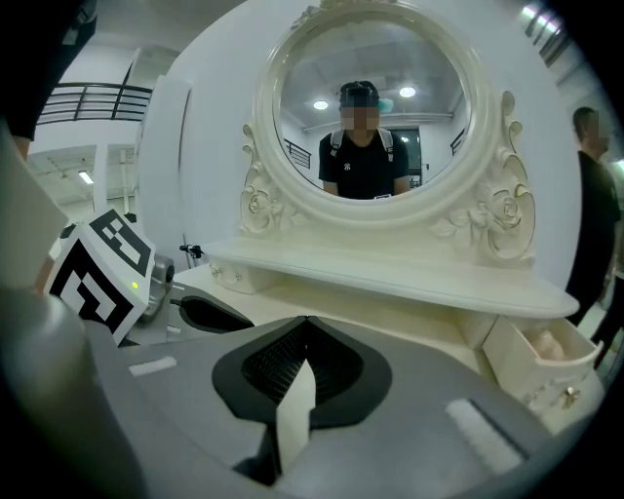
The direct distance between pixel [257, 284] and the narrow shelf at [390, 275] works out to twenty-four centimetres.
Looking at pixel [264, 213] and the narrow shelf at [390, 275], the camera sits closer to the narrow shelf at [390, 275].
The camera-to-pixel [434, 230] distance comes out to twenty centimetres.
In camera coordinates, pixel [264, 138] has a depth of thirty-one centimetres.
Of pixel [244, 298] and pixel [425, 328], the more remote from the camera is pixel [244, 298].
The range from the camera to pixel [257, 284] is twenty-nine centimetres.
